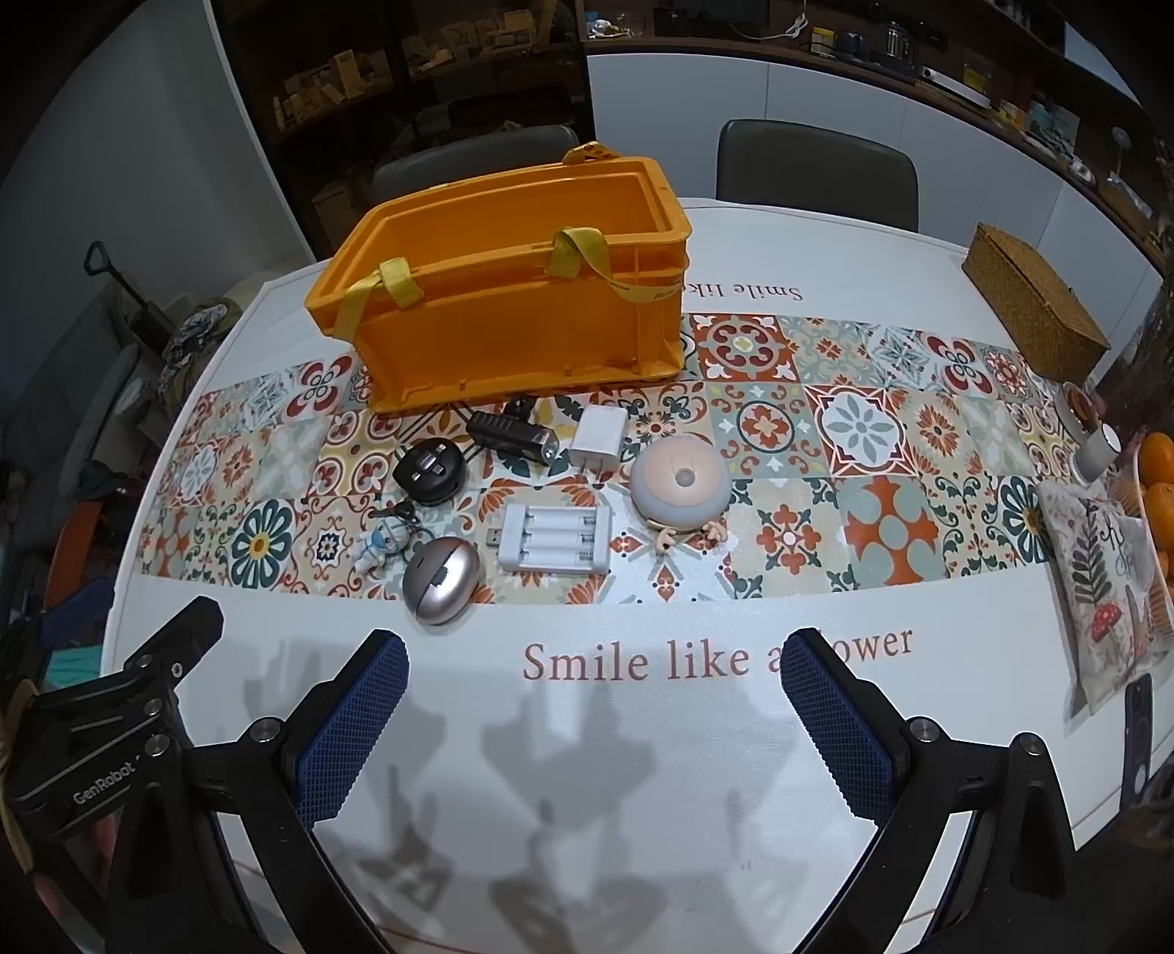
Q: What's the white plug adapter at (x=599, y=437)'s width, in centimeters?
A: A gripper closing on the white plug adapter at (x=599, y=437) needs an opening of about 3.7 cm.
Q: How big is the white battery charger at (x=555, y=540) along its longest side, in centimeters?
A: Tip to tip, the white battery charger at (x=555, y=540) measures about 7.6 cm.
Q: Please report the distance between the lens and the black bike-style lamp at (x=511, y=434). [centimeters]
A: The black bike-style lamp at (x=511, y=434) is at a depth of 33.8 cm.
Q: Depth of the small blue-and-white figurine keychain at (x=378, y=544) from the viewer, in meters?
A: Measured from the camera, the small blue-and-white figurine keychain at (x=378, y=544) is 0.309 m away.
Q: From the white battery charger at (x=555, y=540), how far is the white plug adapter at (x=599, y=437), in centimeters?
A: The segment joining the white battery charger at (x=555, y=540) and the white plug adapter at (x=599, y=437) has a length of 8.3 cm.
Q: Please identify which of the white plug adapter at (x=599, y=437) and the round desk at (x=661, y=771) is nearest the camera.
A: Of the white plug adapter at (x=599, y=437) and the round desk at (x=661, y=771), the one in front from the camera's view is the round desk.
